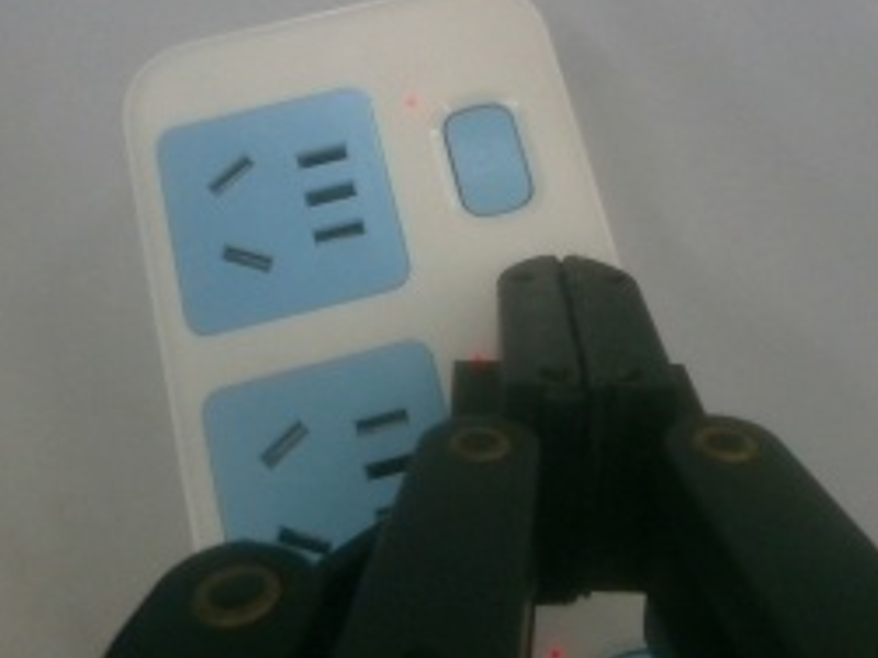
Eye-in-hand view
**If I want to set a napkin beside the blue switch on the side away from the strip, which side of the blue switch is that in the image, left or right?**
Right

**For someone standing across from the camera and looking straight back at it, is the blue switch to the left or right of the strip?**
Left

